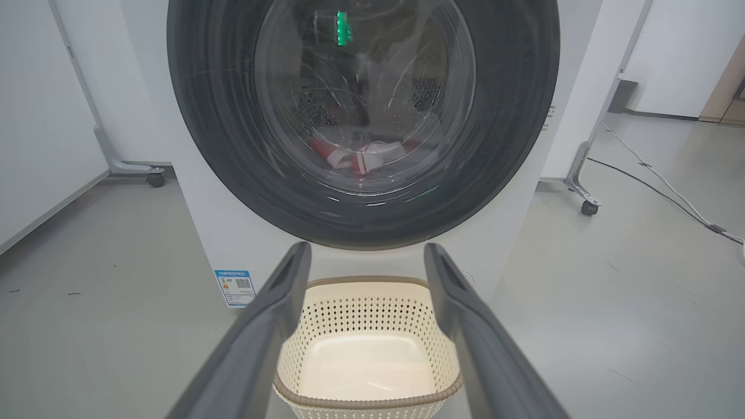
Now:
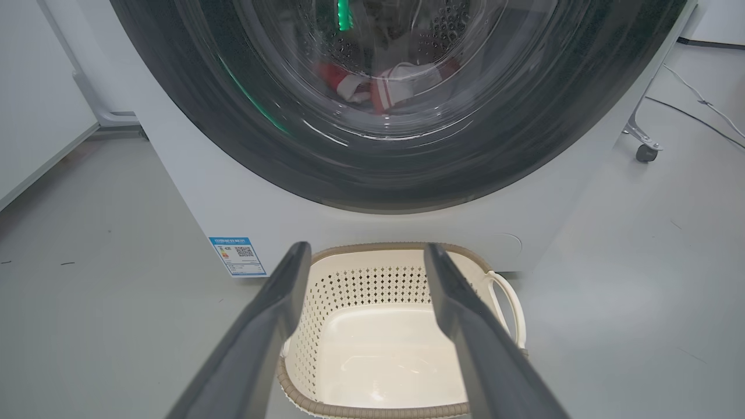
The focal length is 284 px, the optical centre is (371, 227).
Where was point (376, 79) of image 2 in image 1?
[356, 153]
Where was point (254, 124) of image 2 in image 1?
[265, 182]
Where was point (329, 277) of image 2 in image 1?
[314, 305]
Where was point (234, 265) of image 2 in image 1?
[232, 296]
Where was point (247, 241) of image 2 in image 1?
[246, 274]
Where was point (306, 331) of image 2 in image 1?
[293, 351]
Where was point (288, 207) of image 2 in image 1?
[284, 245]
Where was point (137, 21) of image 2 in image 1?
[196, 114]
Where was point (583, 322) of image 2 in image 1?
[531, 348]
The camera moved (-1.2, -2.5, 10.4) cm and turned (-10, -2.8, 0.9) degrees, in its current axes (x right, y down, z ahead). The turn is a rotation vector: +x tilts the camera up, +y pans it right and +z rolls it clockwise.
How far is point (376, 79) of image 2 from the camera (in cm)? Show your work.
In image 1: (356, 153)
Lens distortion: small
With the camera's turn undone = (356, 153) rotated by (10, 2.8, -0.9) degrees = (368, 97)
Shift in y = 97 - 79 = 18 px
Pixels from centre = 97 - 227 = -130 px
Depth = (focal length * move down - pixels from centre * move ahead) / shift = (284 * (-2.5) - (-130) * 10.4) / 18 = (-710 - (-1352)) / 18 = 642 / 18 = 35.7 cm
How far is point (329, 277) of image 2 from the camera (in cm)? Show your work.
In image 1: (314, 305)
Lens distortion: small
With the camera's turn undone = (314, 305) rotated by (10, 2.8, -0.9) degrees = (331, 254)
Shift in y = 254 - 277 = -23 px
Pixels from centre = 254 - 227 = 27 px
Depth = (focal length * move down - pixels from centre * move ahead) / shift = (284 * (-2.5) - 27 * 10.4) / (-23) = (-710 - 280.8) / (-23) = -990.8 / (-23) = 43.1 cm
